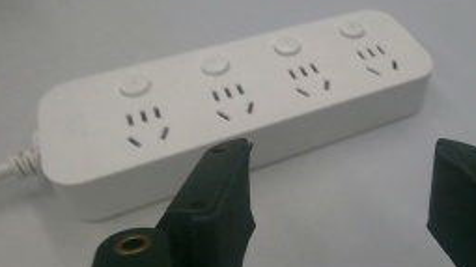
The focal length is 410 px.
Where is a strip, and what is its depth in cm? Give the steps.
Location: (238, 103)
Edges: (41, 161), (431, 63)
Size in the image = √((431 − 41)² + (161 − 63)²) = 402 px
Real size ≈ 20.0 cm
Depth = focal length × real size ÷ size in the image = 410 × 20.0 ÷ 402 = 20.4 cm
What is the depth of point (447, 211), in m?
0.09
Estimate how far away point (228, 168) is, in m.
0.09
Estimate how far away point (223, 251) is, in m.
0.07
